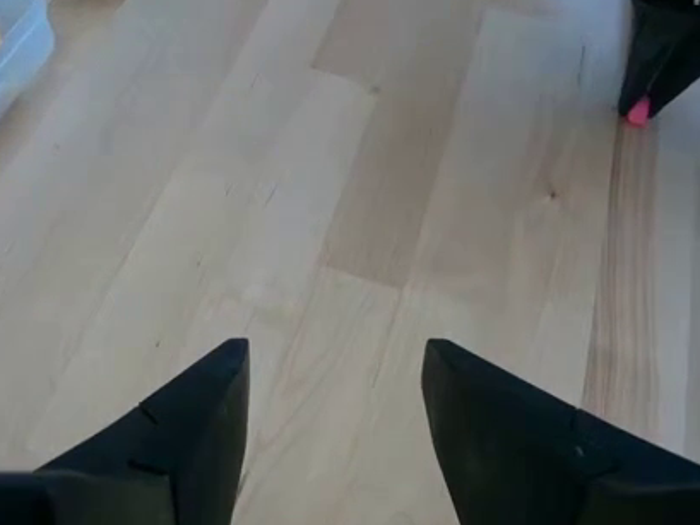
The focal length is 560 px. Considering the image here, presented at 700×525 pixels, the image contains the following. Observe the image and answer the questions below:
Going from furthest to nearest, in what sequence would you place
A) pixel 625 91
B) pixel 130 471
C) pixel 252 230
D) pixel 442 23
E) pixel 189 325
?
pixel 442 23 > pixel 625 91 > pixel 252 230 > pixel 189 325 > pixel 130 471

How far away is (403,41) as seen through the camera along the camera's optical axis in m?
0.378

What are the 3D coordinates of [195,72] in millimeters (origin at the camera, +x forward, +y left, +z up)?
(348, 99, 122)

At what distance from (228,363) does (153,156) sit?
0.256 meters

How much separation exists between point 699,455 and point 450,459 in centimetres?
23.6

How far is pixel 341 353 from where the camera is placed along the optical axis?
274 mm

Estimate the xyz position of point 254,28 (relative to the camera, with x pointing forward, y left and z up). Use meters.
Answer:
(0.371, 0.065, 0.158)

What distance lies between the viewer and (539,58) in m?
0.382

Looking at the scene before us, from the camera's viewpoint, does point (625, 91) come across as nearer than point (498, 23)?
Yes

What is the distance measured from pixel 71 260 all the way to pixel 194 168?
0.086 meters

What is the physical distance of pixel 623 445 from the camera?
0.070 metres

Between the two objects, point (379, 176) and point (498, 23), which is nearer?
point (379, 176)

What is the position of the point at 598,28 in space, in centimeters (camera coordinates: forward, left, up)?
(40.1, -16.7, 15.9)

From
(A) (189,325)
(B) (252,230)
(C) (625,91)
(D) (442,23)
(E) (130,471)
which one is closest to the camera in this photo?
(E) (130,471)

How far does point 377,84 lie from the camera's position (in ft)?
1.173

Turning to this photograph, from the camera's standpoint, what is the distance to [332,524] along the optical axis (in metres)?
0.238

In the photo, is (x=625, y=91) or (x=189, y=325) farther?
(x=625, y=91)

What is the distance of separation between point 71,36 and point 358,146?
0.684 ft

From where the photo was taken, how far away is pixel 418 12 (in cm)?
39.2

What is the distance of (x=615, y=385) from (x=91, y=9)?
0.394 m

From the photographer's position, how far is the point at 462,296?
29.6cm

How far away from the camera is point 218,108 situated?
1.105ft

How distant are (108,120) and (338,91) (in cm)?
14.3
